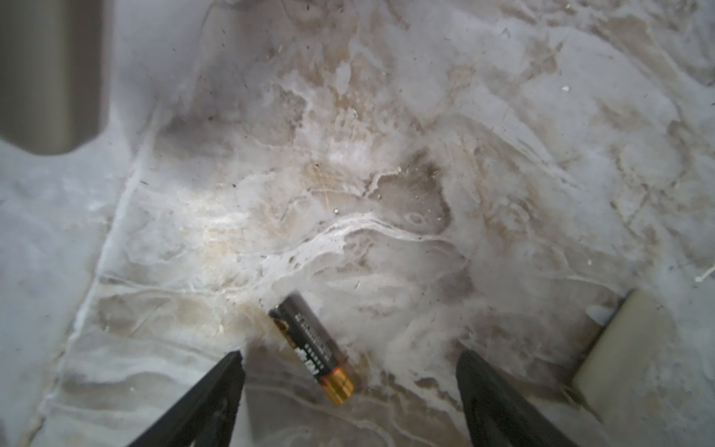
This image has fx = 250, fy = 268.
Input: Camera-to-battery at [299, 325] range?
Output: around 0.095m
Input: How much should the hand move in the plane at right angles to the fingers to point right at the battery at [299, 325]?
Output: 0.019m left, then 0.012m up
